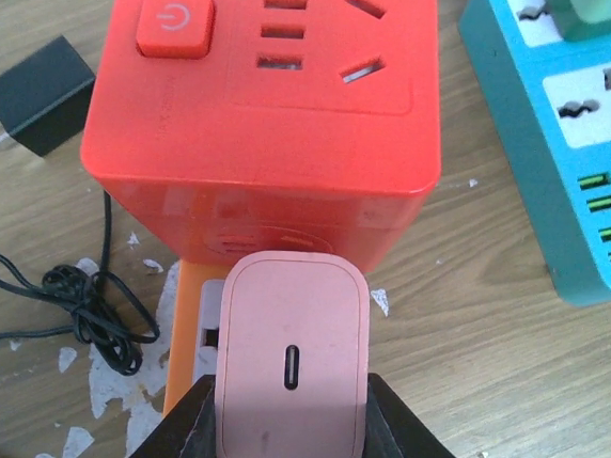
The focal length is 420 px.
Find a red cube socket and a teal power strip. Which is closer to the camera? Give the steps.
Red cube socket: at (262, 121), depth ~ 6.6 cm
Teal power strip: at (559, 94), depth ~ 17.3 cm
Comparison: 6.6 < 17.3
Closer: red cube socket
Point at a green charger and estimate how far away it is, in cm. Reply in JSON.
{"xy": [584, 14], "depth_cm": 16.5}
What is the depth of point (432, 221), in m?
0.196
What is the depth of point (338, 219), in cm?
7.4
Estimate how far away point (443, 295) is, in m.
0.188
